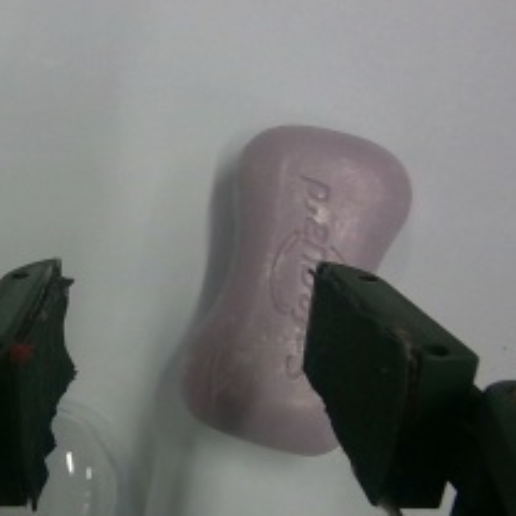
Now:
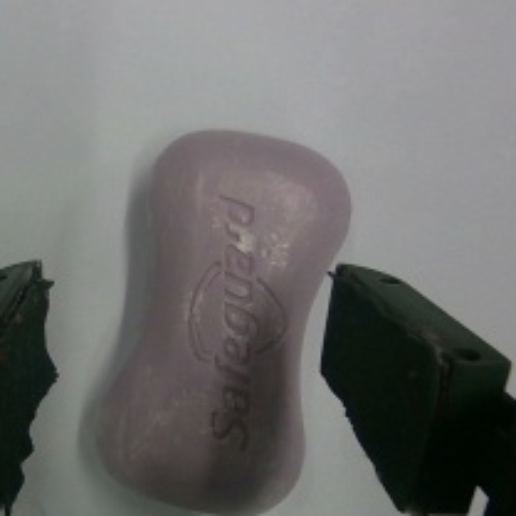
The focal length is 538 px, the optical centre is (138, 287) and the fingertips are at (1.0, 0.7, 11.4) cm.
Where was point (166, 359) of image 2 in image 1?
[249, 309]
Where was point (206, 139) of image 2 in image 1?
[289, 132]
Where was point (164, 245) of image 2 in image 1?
[250, 215]
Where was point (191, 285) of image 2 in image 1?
[273, 248]
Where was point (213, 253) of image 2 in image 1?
[293, 223]
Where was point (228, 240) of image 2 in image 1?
[307, 213]
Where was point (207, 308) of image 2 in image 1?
[286, 269]
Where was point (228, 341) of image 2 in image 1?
[303, 297]
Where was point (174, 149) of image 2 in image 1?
[260, 138]
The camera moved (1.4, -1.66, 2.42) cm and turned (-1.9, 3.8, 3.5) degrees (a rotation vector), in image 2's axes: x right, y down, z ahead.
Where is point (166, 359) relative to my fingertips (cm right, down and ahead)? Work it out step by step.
In image 1: (249, 309)
Lens distortion: small
Corrected for the turn = (249, 309) rotated by (1.9, -3.8, -3.5) degrees = (213, 285)
Shift in y = 285 - 359 = -74 px
Pixels from centre = 285 - 287 = -2 px
Depth = (focal length * move down - pixels from centre * move ahead) / shift = (538 * (-1.66) - (-2) * 2.42) / (-74) = (-893.08 - (-4.84)) / (-74) = -888.24 / (-74) = 12.0 cm
Right of the camera = (x - centre x) * depth / focal length = (166 - 138) * 12.0 / 538 = 0.6 cm
Down from the camera = (y - centre y) * depth / focal length = (359 - 287) * 12.0 / 538 = 1.6 cm
From the fingertips = (right, down, depth) - fingertips = (0.6, 1.6, 12.0) - (1.0, 0.7, 11.4) = (-0.4, 0.9, 0.6) cm
Is that point where the fingertips would close? maybe
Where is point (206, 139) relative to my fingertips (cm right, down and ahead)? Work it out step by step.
In image 1: (289, 132)
Lens distortion: small
Corrected for the turn = (289, 132) rotated by (1.9, -3.8, -3.5) degrees = (242, 107)
Shift in x = 242 - 206 = 36 px
Pixels from centre = 242 - 138 = 104 px
Depth = (focal length * move right - pixels from centre * move ahead) / shift = (538 * 1.4 - 104 * 2.42) / 36 = (753.2 - 251.68) / 36 = 501.52 / 36 = 13.9 cm
Right of the camera = (x - centre x) * depth / focal length = (206 - 138) * 13.9 / 538 = 1.8 cm
Down from the camera = (y - centre y) * depth / focal length = (139 - 287) * 13.9 / 538 = -3.8 cm
From the fingertips = (right, down, depth) - fingertips = (1.8, -3.8, 13.9) - (1.0, 0.7, 11.4) = (0.8, -4.5, 2.5) cm
Is that point where the fingertips would close? no
